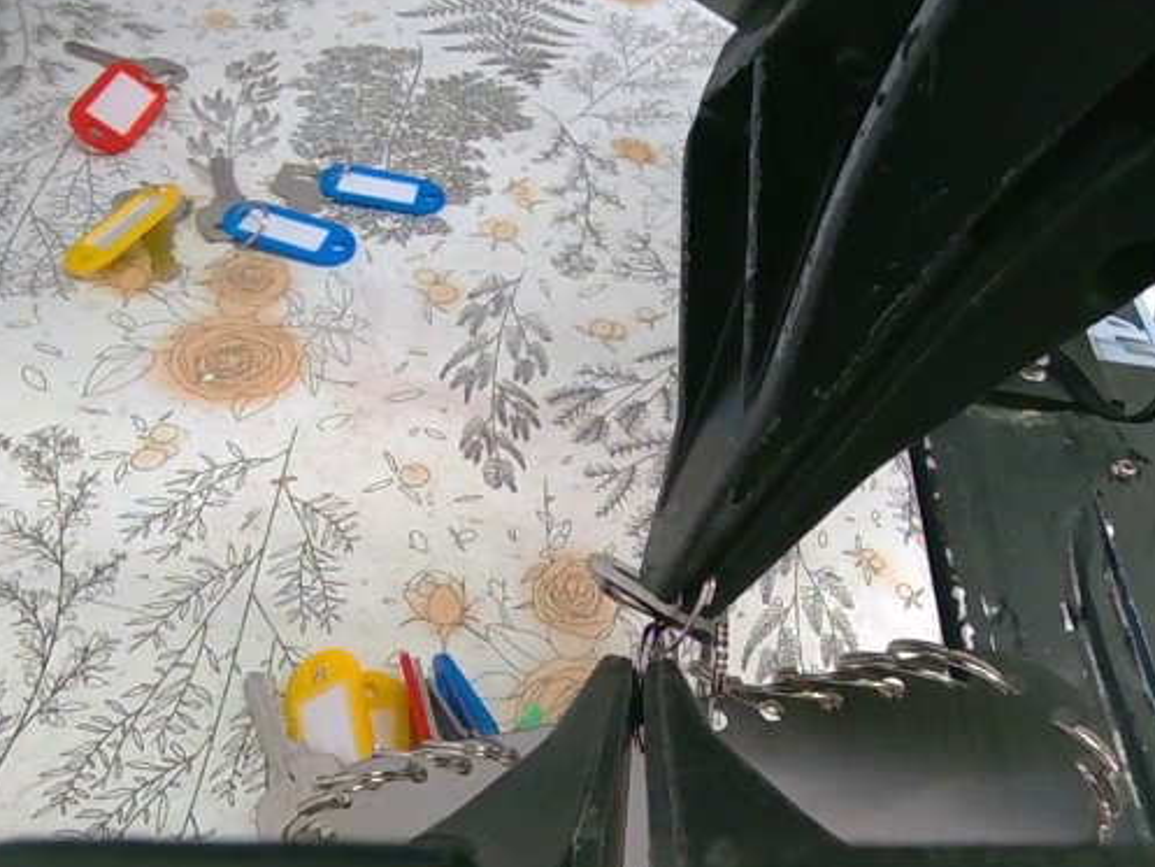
Operator: Once the photo is flipped top to bottom, which side of the frame holds the red tag at 122,105, right or left?
Options: right | left
Robot: left
Operator: To move the yellow-tagged key at 147,210 toward the middle of the image, do I slide it right or left?
Options: left | right
Robot: right
